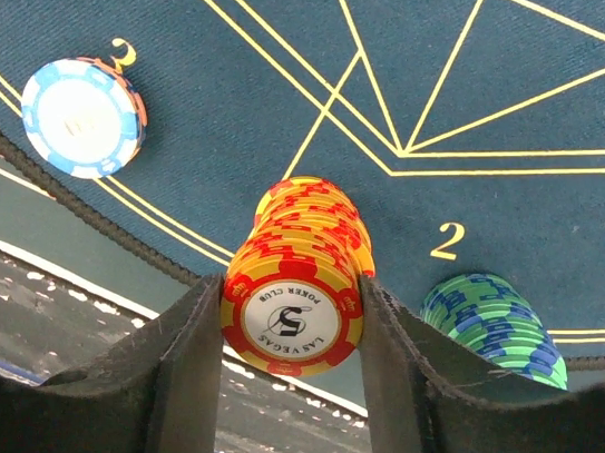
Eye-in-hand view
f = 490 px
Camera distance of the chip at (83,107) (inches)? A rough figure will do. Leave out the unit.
6
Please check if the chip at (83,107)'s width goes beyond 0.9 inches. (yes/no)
Yes
